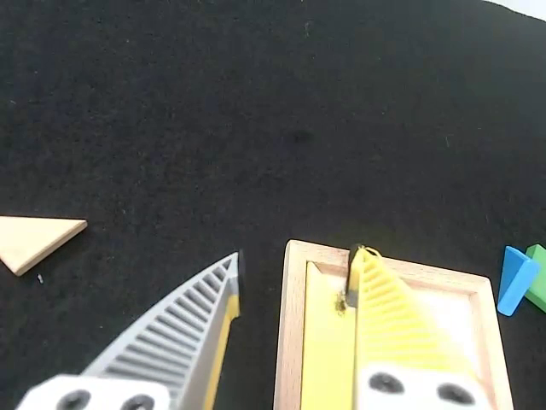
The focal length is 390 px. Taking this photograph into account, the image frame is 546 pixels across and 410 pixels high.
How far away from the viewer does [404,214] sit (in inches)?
9.13

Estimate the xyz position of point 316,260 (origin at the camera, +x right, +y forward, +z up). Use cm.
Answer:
(2.7, 19.7, -3.1)

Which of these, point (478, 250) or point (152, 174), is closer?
point (152, 174)

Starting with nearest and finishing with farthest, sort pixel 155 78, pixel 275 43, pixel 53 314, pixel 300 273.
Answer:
pixel 53 314, pixel 300 273, pixel 155 78, pixel 275 43

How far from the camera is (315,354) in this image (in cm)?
18.0

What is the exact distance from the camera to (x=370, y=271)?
119mm

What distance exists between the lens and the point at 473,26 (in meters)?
0.33

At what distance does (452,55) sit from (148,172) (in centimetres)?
25.0

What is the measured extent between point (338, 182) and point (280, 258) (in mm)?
61

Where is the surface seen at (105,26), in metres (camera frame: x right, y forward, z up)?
(-0.097, 0.238, 0.106)

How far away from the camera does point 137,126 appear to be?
0.21 meters

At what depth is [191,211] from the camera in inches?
7.96

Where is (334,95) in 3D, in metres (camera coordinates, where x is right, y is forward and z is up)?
(0.047, 0.260, 0.070)

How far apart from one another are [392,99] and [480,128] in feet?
0.22

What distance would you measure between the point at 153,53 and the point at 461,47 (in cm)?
24.0

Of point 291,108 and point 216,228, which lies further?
point 291,108

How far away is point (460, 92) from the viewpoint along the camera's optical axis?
0.947ft

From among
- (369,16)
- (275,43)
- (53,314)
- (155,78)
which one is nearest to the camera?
(53,314)

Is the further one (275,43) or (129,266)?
(275,43)

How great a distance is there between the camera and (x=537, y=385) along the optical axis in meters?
0.21

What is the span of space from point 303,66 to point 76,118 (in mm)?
146

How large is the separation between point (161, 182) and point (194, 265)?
0.05 metres

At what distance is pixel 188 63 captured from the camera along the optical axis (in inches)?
9.52
